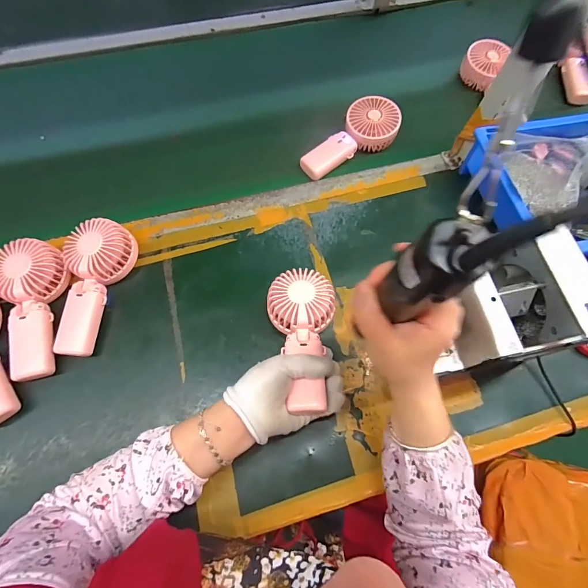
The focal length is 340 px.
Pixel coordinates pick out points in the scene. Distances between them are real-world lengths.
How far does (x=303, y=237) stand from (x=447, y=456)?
1.087ft

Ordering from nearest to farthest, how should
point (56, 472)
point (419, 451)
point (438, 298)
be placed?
point (438, 298) → point (419, 451) → point (56, 472)

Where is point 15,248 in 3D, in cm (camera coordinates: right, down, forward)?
(-35.5, -5.8, 42.9)

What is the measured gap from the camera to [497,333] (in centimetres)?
30.5

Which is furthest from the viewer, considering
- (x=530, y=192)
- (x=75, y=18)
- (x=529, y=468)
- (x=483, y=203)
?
(x=75, y=18)

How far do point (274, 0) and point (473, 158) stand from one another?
0.56 m

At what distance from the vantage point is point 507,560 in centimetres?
51.1

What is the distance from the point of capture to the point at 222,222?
512 mm

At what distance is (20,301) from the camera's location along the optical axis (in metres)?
0.42

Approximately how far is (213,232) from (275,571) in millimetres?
408

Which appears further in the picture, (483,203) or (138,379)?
(483,203)

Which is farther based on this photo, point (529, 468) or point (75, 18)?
point (75, 18)

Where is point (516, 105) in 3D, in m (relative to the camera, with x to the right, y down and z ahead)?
(0.291, -0.246, 0.438)

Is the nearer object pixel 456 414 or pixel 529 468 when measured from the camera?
pixel 456 414

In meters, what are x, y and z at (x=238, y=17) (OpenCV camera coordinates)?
(-0.112, -0.556, 0.674)

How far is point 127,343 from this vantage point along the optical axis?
442 mm

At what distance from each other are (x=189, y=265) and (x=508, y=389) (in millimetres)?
458

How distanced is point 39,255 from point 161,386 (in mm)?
236

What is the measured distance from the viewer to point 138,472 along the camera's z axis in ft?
1.04

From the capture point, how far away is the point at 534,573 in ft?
1.63

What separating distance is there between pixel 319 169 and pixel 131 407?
0.43 meters

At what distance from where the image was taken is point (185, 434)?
1.116ft

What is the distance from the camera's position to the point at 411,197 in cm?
52.8
